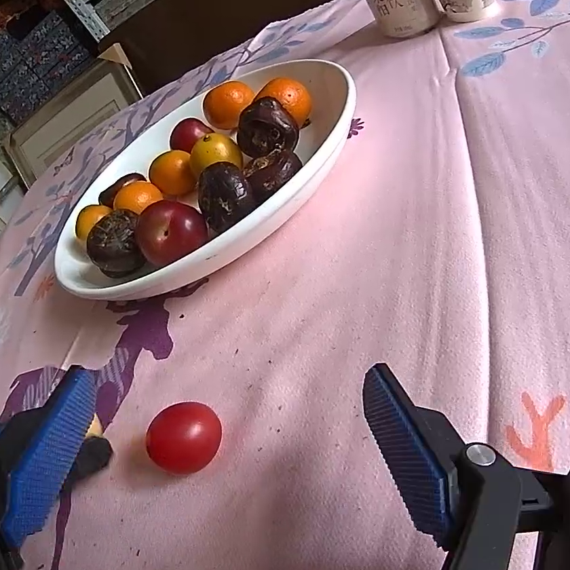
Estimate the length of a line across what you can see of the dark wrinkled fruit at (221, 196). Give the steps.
Real span: about 3.0 cm
Edges: (199, 207), (248, 184)
Span in the image = sqrt((248 - 199)^2 + (207 - 184)^2) = 54 px
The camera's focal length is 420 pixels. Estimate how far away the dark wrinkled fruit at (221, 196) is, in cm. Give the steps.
Distance from the camera = focal length * real span / span in the image = 420 * 3.0 / 54 = 23.3 cm
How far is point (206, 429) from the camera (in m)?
0.153
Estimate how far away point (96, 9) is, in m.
1.139
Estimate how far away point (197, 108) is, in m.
0.390
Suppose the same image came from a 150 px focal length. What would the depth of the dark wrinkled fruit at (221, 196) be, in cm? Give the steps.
Distance from the camera = focal length * real span / span in the image = 150 * 3.0 / 54 = 8.3 cm
